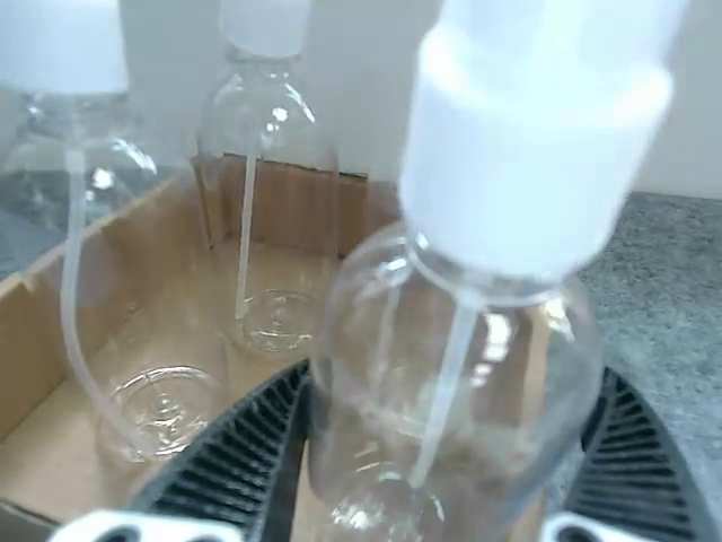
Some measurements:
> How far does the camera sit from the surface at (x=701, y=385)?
18.5 centimetres.
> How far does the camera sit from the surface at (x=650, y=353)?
19.7 centimetres.
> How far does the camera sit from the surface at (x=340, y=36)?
27.2 centimetres.
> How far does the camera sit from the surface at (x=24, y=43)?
9.1 centimetres.
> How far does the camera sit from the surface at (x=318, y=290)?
21.9 centimetres.
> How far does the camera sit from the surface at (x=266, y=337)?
19.7 centimetres.
